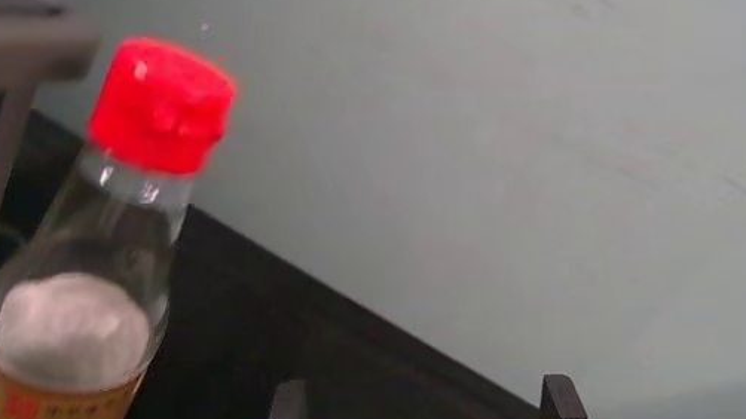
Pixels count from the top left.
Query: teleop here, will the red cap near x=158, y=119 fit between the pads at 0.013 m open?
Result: no
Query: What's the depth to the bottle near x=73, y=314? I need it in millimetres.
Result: I'd estimate 147 mm.
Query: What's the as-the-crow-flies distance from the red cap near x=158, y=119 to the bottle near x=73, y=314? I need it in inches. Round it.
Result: It's about 2 in.
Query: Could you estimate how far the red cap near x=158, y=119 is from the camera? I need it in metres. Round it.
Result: Estimated at 0.13 m.
